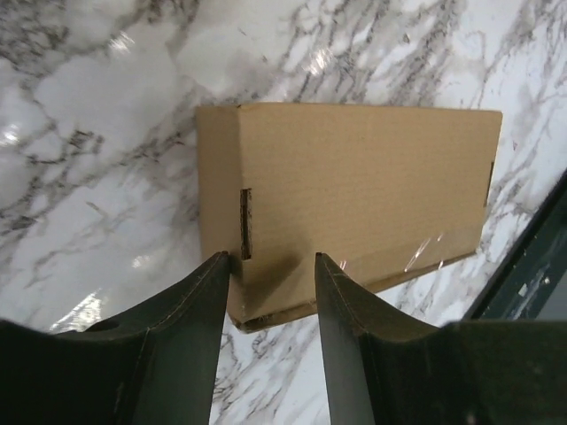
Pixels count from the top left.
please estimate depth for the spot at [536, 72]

32.1 cm.

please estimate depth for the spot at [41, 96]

13.6 cm.

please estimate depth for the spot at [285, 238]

14.9 cm.

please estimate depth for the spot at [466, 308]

36.3 cm.

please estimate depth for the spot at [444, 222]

21.3 cm.

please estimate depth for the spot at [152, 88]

15.6 cm.

